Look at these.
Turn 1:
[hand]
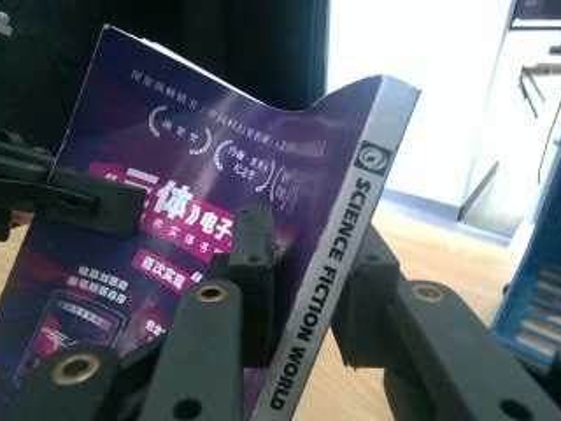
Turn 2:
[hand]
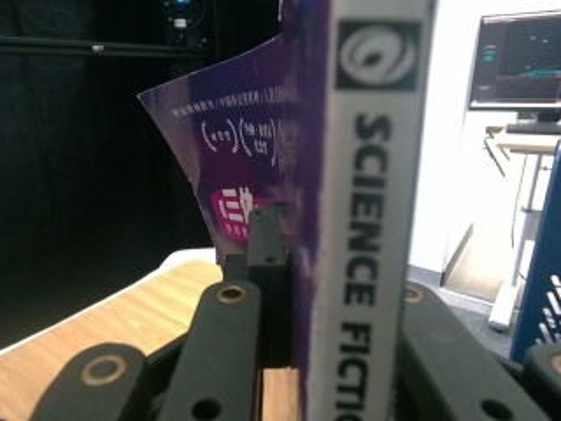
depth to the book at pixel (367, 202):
1.6 inches.
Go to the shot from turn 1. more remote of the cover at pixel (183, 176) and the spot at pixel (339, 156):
The cover at pixel (183, 176).
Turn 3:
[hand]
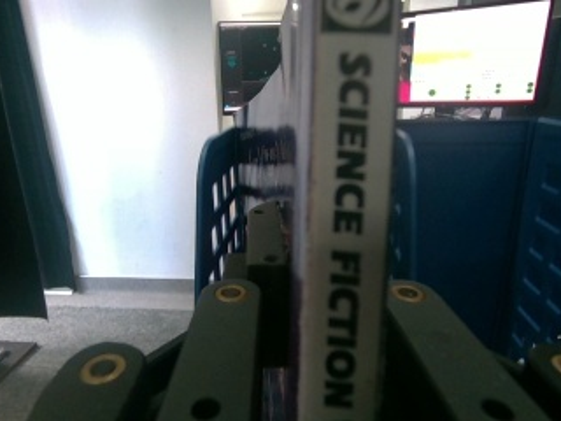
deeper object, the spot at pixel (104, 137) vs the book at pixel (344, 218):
The spot at pixel (104, 137).
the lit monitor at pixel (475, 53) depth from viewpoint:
56.8 inches.
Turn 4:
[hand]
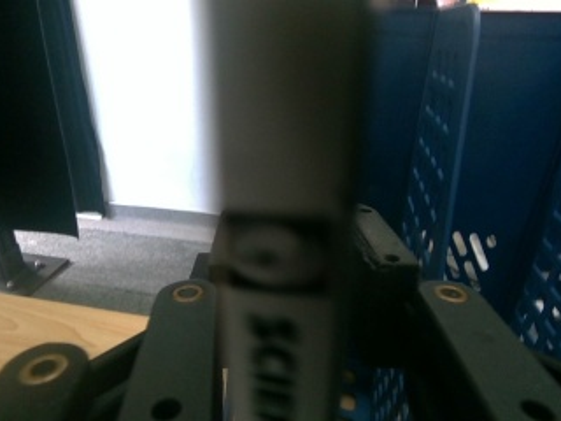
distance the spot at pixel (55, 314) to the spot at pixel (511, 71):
16.8 inches.
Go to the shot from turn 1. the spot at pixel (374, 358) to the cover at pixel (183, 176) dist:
4.9 inches.
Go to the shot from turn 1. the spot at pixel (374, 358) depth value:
3.1 inches.
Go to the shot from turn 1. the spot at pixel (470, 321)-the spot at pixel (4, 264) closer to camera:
The spot at pixel (470, 321).
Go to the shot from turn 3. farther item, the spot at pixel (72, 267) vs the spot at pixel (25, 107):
The spot at pixel (72, 267).
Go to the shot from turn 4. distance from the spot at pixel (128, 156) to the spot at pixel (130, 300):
29.3 inches.
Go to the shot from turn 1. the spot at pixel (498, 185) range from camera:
84.5 inches.
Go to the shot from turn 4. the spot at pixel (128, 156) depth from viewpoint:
69.9 inches.
